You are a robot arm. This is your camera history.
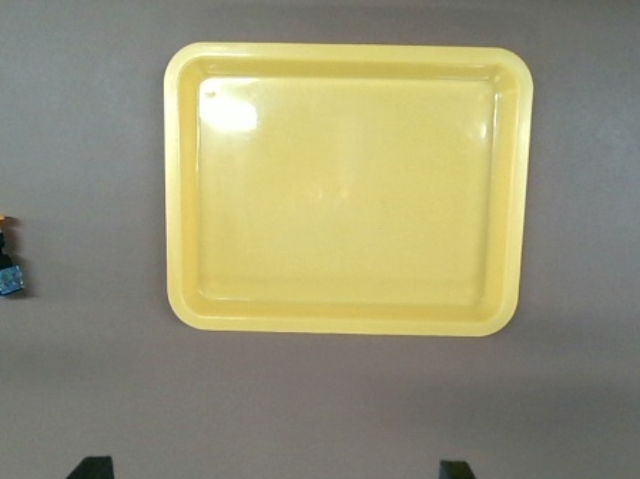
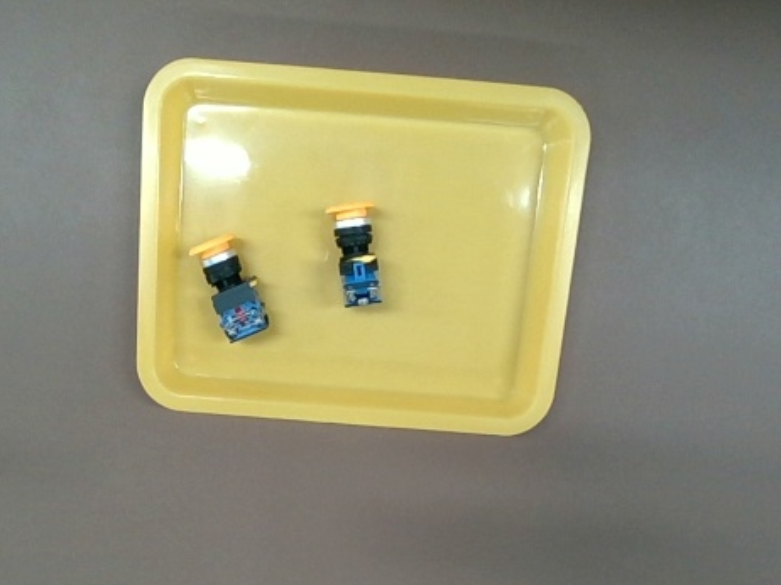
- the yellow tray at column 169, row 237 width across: 33 cm
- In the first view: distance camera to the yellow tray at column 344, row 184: 53 cm
